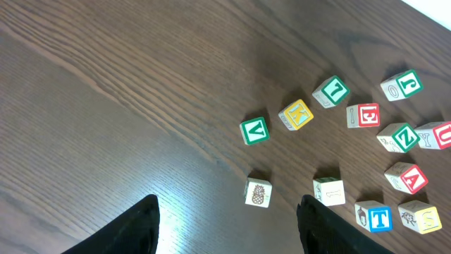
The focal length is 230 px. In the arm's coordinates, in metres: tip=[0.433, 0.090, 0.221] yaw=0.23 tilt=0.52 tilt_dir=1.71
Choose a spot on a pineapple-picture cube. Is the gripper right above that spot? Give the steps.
Pineapple-picture cube: at (258, 187)
Going straight down, the gripper lands at: (217, 161)
Error right in the image ~ 0.053 m
Error up in the image ~ -0.030 m
Image right, in the arm's axes = (cos(yaw), sin(yaw)) = (cos(0.23), sin(0.23)) = (0.974, 0.228)
Image up, in the arm's axes = (-sin(yaw), cos(yaw)) = (-0.228, 0.974)
Move = error right * image right + error up * image up = 0.053 * (0.974, 0.228) + (-0.030) * (-0.228, 0.974) = (0.058, -0.017) m
New position = tip + move = (0.433, 0.090) + (0.058, -0.017) = (0.491, 0.073) m
Length of the move = sqrt(0.058**2 + (-0.017)**2) = 0.060 m
Lined up (within 0.02 m)? 0.060 >= 0.02, so no
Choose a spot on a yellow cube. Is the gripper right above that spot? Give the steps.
Yellow cube: at (297, 116)
Going straight down, the gripper lands at: (217, 161)
Error right in the image ~ 0.102 m
Error up in the image ~ 0.061 m
Image right, in the arm's axes = (cos(yaw), sin(yaw)) = (cos(0.23), sin(0.23)) = (0.974, 0.228)
Image up, in the arm's axes = (-sin(yaw), cos(yaw)) = (-0.228, 0.974)
Move = error right * image right + error up * image up = 0.102 * (0.974, 0.228) + 0.061 * (-0.228, 0.974) = (0.085, 0.083) m
New position = tip + move = (0.433, 0.090) + (0.085, 0.083) = (0.518, 0.173) m
Length of the move = sqrt(0.085**2 + 0.083**2) = 0.119 m
Lined up (within 0.02 m)? 0.119 >= 0.02, so no
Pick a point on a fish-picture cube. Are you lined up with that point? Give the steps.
Fish-picture cube: at (403, 85)
Going straight down, the gripper lands at: (217, 161)
Error right in the image ~ 0.247 m
Error up in the image ~ 0.106 m
Image right, in the arm's axes = (cos(yaw), sin(yaw)) = (cos(0.23), sin(0.23)) = (0.974, 0.228)
Image up, in the arm's axes = (-sin(yaw), cos(yaw)) = (-0.228, 0.974)
Move = error right * image right + error up * image up = 0.247 * (0.974, 0.228) + 0.106 * (-0.228, 0.974) = (0.216, 0.160) m
New position = tip + move = (0.433, 0.090) + (0.216, 0.160) = (0.649, 0.250) m
Length of the move = sqrt(0.216**2 + 0.160**2) = 0.269 m
Lined up (within 0.02 m)? 0.269 >= 0.02, so no
